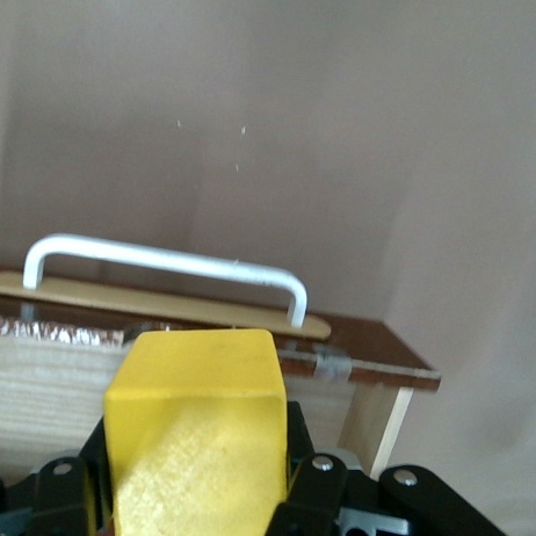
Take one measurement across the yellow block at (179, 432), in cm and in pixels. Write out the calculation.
True size: about 5.0 cm
Opposite edges: (106, 432), (285, 432)
Apparent size = 285 - 106 = 179 px
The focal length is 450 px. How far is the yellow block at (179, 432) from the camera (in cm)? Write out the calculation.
Distance from the camera = focal length * true size / apparent size = 450 * 5.0 / 179 = 12.6 cm
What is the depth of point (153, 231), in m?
0.405
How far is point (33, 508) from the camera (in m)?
0.098
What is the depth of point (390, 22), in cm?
37.1
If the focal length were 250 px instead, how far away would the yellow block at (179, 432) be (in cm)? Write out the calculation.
Distance from the camera = focal length * true size / apparent size = 250 * 5.0 / 179 = 7.0 cm
